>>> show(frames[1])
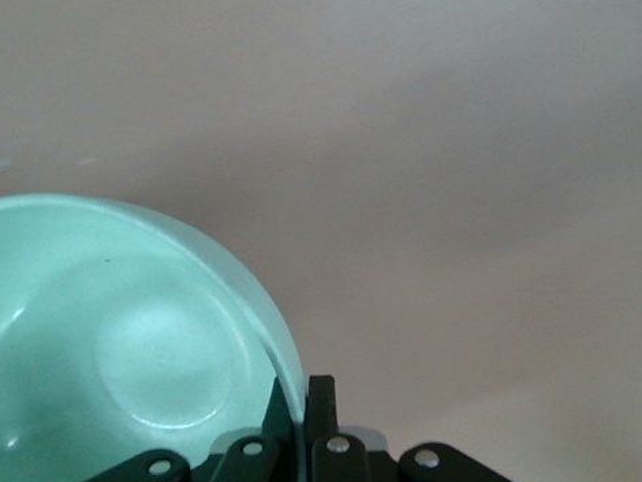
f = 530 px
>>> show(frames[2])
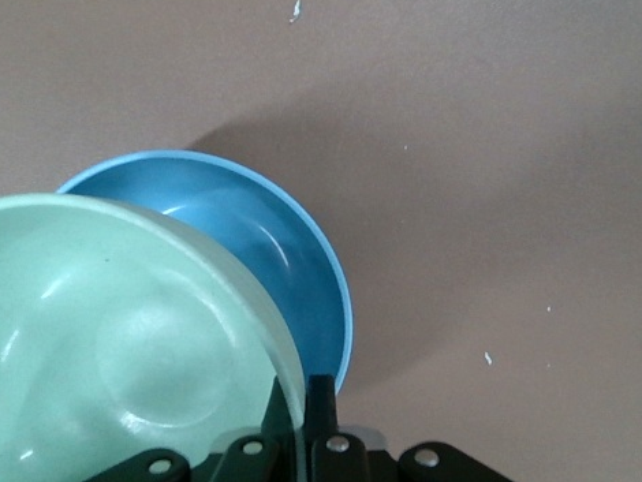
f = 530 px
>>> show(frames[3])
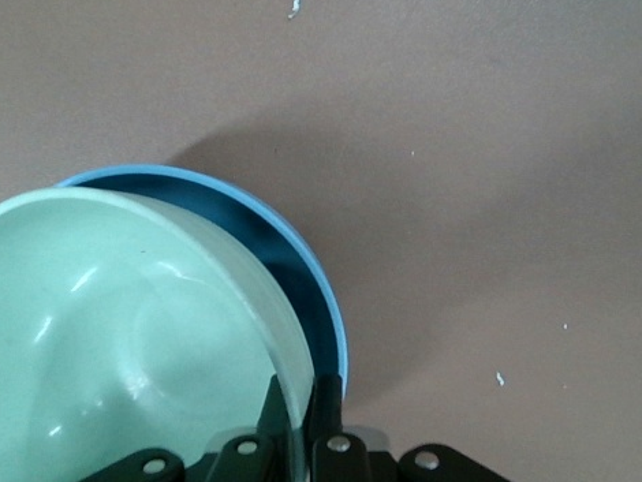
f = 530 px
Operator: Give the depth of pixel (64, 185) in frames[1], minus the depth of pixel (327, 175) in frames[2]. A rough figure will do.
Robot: 0.13 meters
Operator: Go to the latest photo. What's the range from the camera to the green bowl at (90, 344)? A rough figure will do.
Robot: 0.20 meters
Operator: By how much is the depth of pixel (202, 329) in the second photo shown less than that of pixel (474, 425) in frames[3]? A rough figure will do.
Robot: 0.05 meters
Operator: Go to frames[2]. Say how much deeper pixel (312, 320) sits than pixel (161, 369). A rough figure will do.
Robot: 0.04 meters
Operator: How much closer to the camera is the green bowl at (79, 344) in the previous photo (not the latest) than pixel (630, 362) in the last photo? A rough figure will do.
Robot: 0.04 meters
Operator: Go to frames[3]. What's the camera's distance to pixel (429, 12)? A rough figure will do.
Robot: 0.21 meters
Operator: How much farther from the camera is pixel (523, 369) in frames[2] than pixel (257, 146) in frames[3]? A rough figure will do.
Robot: 0.04 meters
